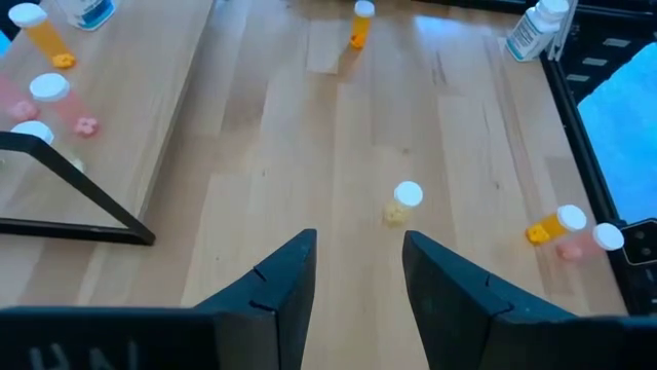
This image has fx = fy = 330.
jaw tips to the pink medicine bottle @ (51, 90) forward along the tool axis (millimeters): 191
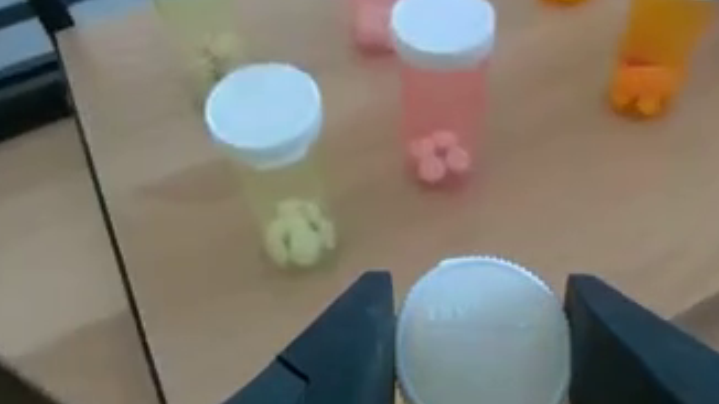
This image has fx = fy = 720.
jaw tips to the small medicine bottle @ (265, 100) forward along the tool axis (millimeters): 65
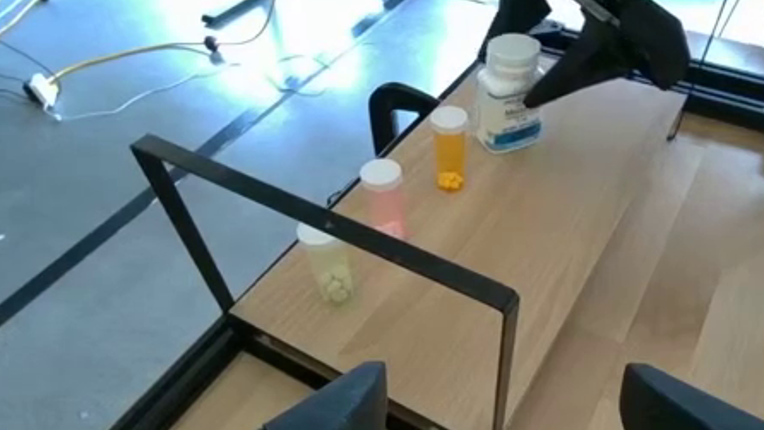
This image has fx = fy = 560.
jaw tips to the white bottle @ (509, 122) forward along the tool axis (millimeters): 375
